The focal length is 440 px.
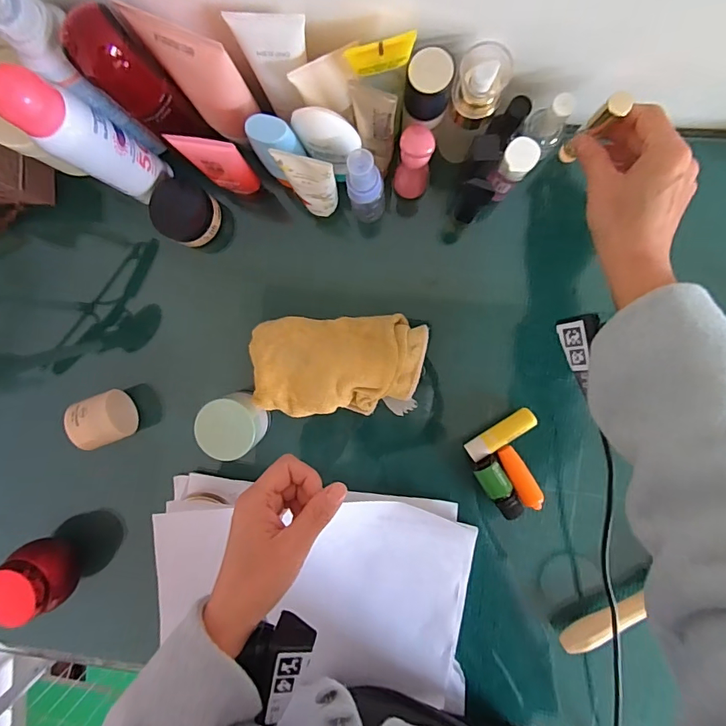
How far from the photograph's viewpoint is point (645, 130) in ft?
1.064

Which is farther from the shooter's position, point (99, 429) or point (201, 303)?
point (201, 303)

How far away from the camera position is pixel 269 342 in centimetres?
40.9

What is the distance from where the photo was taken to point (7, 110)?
275 millimetres

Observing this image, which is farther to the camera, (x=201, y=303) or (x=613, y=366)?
(x=201, y=303)

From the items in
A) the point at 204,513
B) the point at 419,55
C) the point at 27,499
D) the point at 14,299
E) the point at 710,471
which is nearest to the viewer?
the point at 710,471

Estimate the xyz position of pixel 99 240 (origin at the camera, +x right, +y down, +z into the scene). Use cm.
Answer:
(-54.3, -25.2, 88.2)

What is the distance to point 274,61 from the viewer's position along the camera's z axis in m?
0.311

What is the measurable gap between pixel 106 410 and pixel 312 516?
0.247 meters

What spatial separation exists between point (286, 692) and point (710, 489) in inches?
11.54

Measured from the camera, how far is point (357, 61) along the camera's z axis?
0.966 ft

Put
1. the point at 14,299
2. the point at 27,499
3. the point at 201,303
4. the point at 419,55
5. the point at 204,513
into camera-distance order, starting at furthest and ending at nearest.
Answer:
the point at 201,303
the point at 14,299
the point at 27,499
the point at 204,513
the point at 419,55

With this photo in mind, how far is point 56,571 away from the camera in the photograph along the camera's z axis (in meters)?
0.423

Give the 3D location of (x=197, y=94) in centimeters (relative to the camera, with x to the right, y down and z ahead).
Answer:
(-12.7, -20.5, 33.1)

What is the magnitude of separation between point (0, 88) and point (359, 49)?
0.743 feet

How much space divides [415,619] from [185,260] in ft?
3.081

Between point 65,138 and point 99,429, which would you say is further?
point 99,429

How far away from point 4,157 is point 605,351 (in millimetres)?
527

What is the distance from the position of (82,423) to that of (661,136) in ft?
1.722

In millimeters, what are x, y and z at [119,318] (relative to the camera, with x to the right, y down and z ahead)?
(-588, -107, 1035)

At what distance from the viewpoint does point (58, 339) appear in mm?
950

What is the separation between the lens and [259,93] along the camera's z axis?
1.145ft

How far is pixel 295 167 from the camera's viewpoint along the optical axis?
322 millimetres
